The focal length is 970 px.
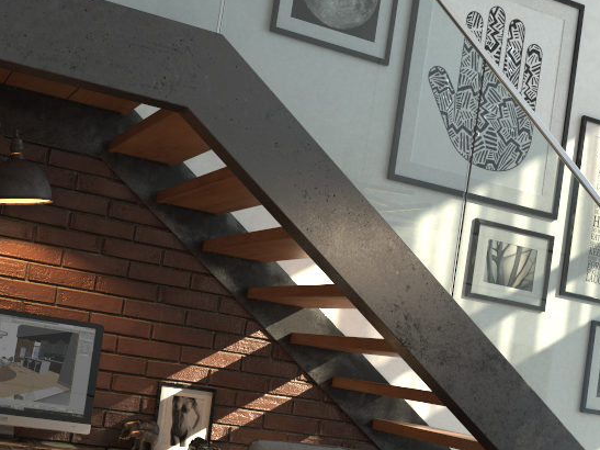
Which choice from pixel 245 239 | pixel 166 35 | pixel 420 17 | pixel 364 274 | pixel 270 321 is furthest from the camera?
pixel 270 321

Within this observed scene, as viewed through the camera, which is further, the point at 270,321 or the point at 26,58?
the point at 270,321

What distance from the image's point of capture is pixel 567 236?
3.85m

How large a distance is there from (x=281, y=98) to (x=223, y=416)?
170 centimetres

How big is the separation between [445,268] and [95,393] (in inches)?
64.5

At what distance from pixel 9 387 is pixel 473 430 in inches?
72.4

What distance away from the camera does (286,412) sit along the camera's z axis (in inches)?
179

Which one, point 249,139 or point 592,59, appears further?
point 592,59

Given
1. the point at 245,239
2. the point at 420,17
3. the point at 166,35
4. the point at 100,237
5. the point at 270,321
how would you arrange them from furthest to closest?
the point at 270,321 → the point at 100,237 → the point at 245,239 → the point at 420,17 → the point at 166,35

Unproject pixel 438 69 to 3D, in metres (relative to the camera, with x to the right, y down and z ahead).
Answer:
(0.51, -0.57, 3.65)

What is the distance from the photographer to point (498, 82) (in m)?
3.76

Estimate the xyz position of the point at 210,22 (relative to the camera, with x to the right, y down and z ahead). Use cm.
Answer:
(-30, -67, 328)

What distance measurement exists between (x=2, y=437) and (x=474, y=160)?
2202 mm

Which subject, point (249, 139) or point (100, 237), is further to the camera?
point (100, 237)

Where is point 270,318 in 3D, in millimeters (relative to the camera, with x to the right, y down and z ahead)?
(-139, 440, 4539)

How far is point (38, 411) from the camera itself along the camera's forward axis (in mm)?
3885

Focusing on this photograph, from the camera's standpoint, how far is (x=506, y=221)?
3735 mm

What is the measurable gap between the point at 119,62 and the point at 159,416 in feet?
5.91

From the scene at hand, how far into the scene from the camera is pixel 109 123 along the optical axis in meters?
4.28

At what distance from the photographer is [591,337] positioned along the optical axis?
387 cm

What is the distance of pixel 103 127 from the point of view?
4269 millimetres

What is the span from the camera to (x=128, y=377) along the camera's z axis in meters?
4.24

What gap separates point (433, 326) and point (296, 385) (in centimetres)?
124
